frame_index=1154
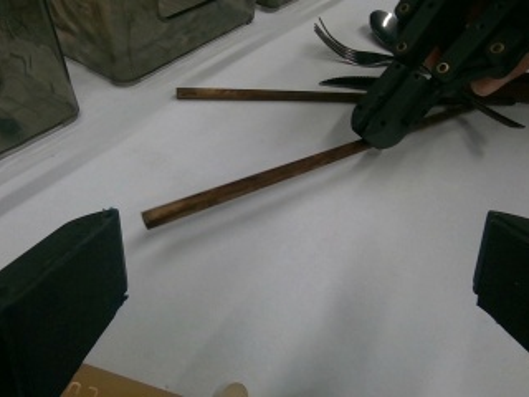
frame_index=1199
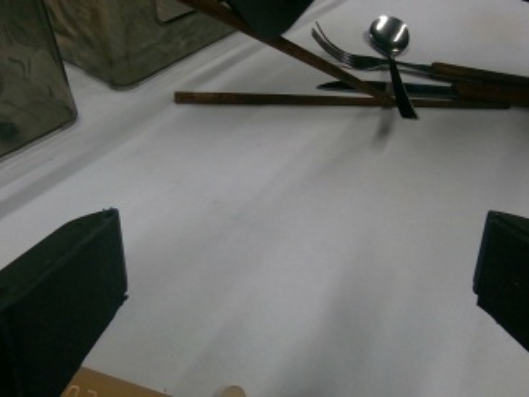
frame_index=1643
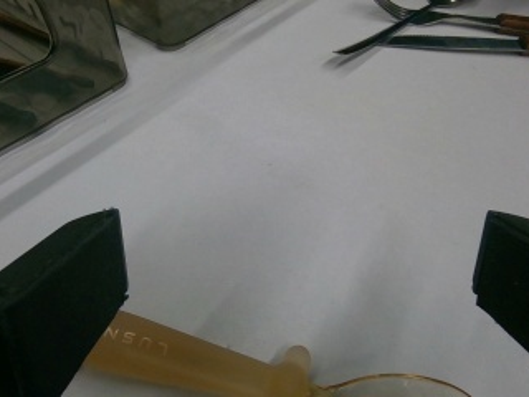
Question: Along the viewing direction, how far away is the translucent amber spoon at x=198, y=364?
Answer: 112 mm

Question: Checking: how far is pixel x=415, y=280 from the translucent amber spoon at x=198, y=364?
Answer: 89 mm

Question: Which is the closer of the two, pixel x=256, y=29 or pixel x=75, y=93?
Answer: Pixel x=75, y=93

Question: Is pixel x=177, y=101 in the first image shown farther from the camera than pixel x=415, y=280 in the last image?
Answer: Yes

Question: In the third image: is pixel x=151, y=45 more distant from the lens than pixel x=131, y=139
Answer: Yes

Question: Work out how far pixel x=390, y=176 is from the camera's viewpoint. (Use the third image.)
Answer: 175 mm

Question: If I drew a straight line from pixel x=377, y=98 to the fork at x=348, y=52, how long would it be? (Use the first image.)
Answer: 111 mm

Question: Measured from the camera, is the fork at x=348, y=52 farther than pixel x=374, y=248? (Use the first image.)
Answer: Yes

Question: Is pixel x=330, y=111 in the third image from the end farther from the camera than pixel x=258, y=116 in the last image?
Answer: Yes

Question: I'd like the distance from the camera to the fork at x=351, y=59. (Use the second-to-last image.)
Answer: 287 mm

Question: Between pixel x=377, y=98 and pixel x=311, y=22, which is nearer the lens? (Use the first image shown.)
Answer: Pixel x=377, y=98

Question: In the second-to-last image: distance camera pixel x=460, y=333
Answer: 150 mm

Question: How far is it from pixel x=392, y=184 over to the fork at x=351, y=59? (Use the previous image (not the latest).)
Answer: 133 mm

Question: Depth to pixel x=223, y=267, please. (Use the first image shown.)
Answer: 155 mm

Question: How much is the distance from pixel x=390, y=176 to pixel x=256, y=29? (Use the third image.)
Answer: 143 mm

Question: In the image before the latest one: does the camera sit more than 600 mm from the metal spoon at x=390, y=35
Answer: No

